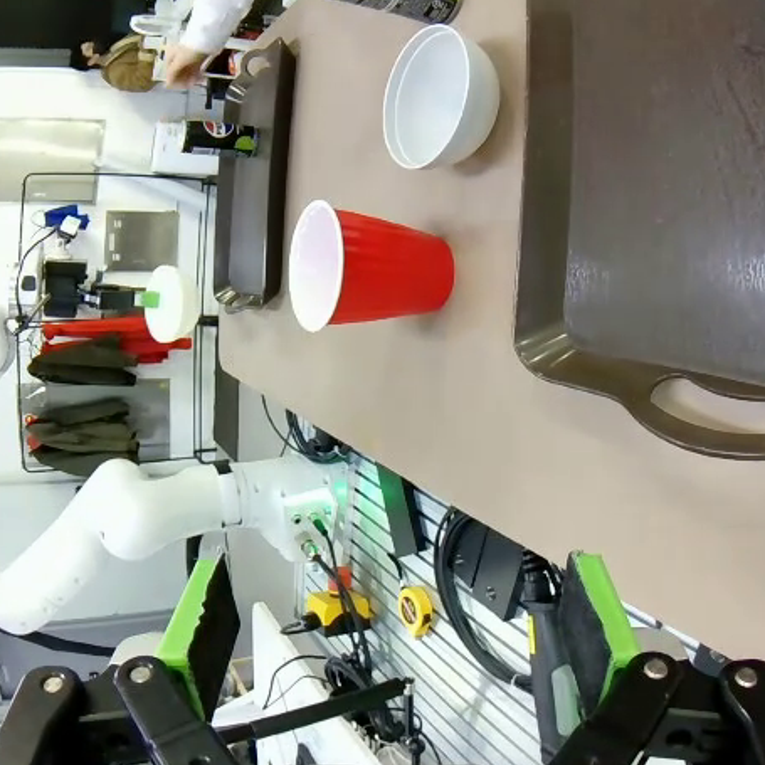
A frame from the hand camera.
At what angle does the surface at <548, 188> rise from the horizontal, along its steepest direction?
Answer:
65 degrees
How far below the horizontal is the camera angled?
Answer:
29 degrees
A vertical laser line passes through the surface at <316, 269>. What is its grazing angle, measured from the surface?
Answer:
84 degrees
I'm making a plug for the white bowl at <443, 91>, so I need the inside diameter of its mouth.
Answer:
4.4 inches
